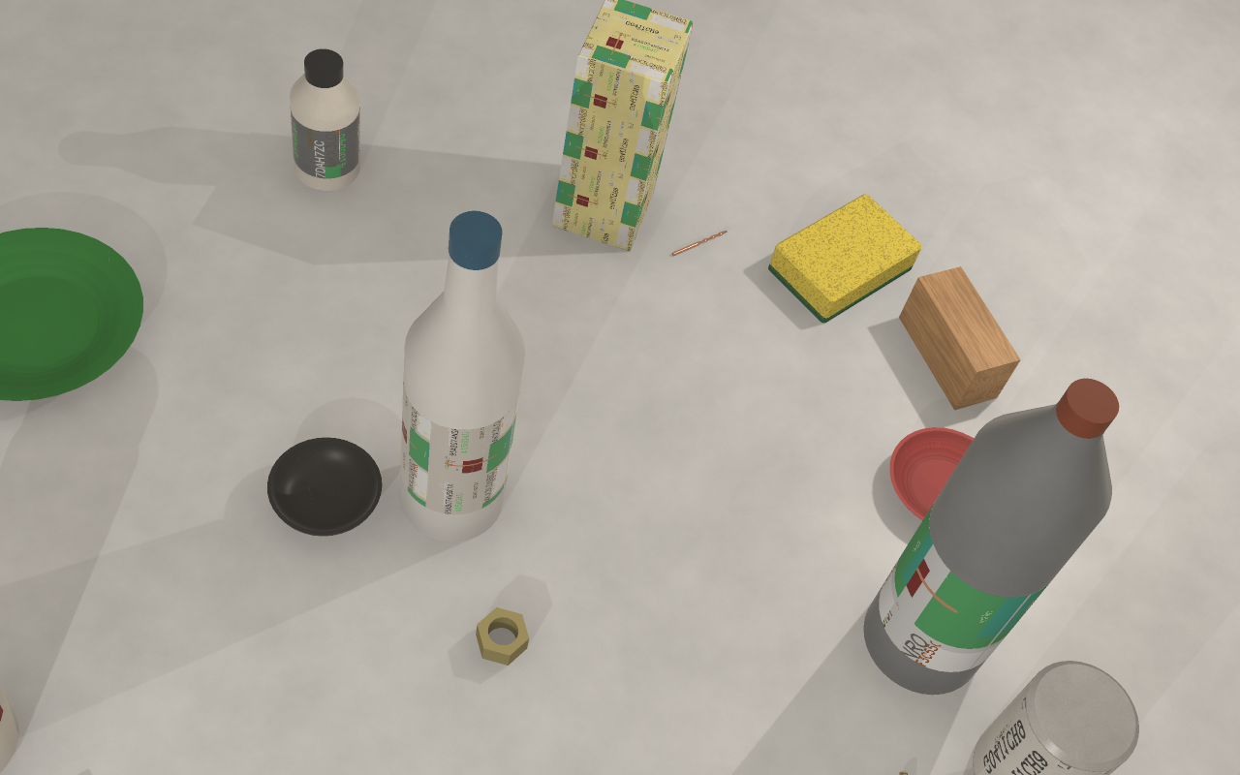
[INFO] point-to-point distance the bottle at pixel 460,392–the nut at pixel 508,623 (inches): 7.8
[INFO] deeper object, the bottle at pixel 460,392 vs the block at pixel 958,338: block
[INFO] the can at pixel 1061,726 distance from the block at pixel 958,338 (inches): 13.7
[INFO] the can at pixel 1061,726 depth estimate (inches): 36.7
